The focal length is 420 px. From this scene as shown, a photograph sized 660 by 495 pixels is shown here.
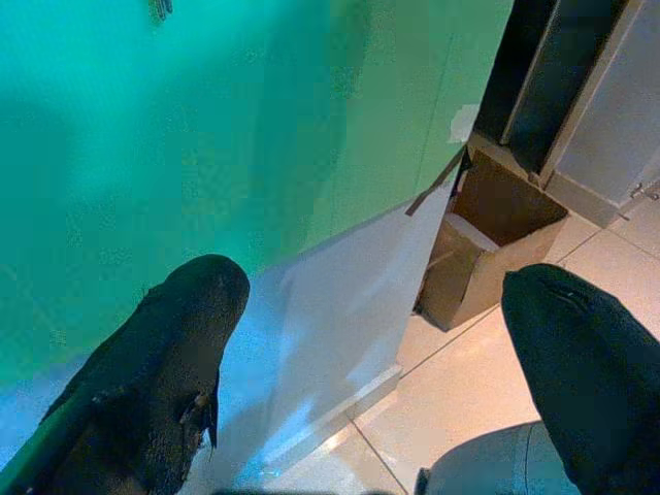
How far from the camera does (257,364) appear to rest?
19.14 inches

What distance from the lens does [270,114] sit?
27.0 cm

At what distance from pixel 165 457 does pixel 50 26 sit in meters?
0.188

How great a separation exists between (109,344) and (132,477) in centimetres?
2.1

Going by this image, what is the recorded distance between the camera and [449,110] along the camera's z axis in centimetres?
40.7

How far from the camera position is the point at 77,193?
220 millimetres

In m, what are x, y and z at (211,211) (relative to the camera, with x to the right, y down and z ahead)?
(-0.083, -0.024, 0.285)

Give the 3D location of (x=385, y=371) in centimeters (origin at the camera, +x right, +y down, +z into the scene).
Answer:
(10.1, 24.5, 83.4)

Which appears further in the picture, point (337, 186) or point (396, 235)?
point (396, 235)

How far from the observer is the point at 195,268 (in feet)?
0.297

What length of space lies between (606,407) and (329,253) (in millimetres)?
371

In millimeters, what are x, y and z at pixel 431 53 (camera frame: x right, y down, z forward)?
(79, -157, 338)

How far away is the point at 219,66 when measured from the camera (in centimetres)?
22.9

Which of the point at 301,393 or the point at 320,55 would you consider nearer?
the point at 320,55

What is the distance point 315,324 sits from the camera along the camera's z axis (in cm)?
51.9

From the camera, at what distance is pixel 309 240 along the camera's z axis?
1.254 feet

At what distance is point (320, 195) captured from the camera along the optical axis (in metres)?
0.353

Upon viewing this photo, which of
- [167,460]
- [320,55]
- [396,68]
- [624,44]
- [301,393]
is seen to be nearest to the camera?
[167,460]

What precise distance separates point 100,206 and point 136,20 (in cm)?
9.9

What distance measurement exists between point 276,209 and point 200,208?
2.63 inches

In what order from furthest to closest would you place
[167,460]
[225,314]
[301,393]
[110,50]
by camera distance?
[301,393]
[110,50]
[225,314]
[167,460]

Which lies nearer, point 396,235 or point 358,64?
point 358,64

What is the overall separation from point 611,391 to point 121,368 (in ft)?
0.249
